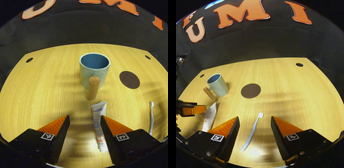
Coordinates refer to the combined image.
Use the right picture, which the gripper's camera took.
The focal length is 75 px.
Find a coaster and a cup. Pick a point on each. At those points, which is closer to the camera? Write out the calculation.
Coaster: at (250, 90), depth: about 29.7 cm
Cup: at (218, 85), depth: about 26.3 cm
Compare the depths: 26.3 < 29.7
Closer: cup
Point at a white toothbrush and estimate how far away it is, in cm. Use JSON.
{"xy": [252, 133], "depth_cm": 17.1}
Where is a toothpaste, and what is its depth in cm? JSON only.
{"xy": [210, 117], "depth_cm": 21.8}
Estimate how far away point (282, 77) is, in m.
0.327
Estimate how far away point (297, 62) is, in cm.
40.5
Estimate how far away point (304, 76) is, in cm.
30.1
